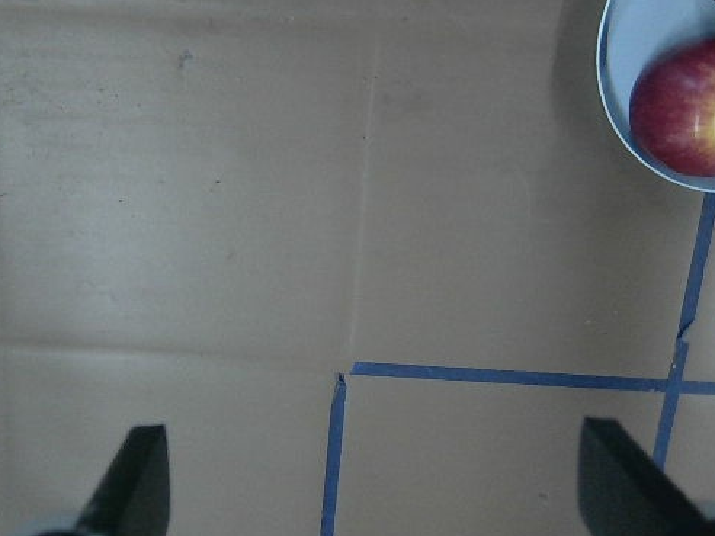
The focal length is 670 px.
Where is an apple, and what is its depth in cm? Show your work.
Location: (705, 103)
Edges: (705, 39), (705, 176)
Size in the image = 176 - 39 = 137 px
Physical size ≈ 7.7 cm
Depth = focal length × physical size / size in the image = 670 × 7.7 / 137 = 37.7 cm
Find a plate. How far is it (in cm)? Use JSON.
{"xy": [660, 9], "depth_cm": 41.6}
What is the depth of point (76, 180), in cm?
44.5
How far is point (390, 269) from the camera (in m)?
0.460
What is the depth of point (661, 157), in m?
0.395
